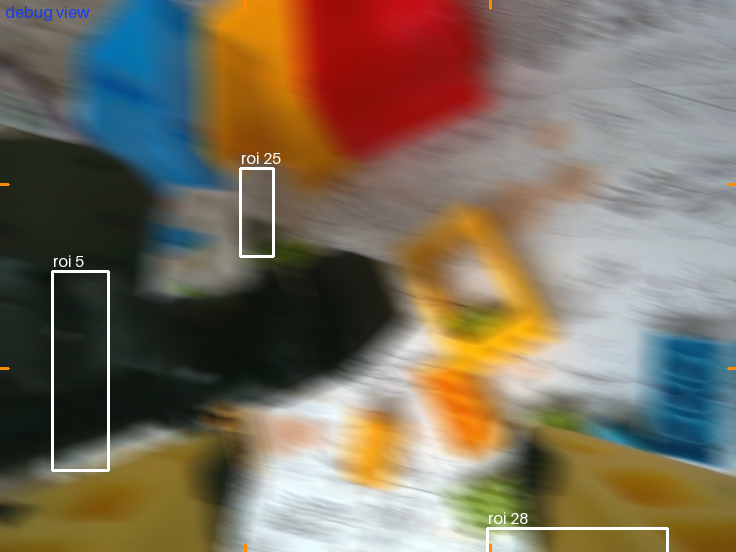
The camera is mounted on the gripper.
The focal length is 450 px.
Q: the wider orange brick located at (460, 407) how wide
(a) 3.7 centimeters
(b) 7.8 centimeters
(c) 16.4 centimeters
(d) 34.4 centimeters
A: (a) 3.7 centimeters
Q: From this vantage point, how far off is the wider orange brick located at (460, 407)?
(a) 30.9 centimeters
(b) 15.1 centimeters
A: (a) 30.9 centimeters
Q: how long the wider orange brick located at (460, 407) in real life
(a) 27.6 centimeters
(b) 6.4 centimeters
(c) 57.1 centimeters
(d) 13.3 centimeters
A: (b) 6.4 centimeters
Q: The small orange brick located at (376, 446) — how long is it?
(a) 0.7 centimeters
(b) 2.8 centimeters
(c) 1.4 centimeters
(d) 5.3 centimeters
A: (d) 5.3 centimeters
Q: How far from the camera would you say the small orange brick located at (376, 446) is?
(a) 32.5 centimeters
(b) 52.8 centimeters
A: (a) 32.5 centimeters
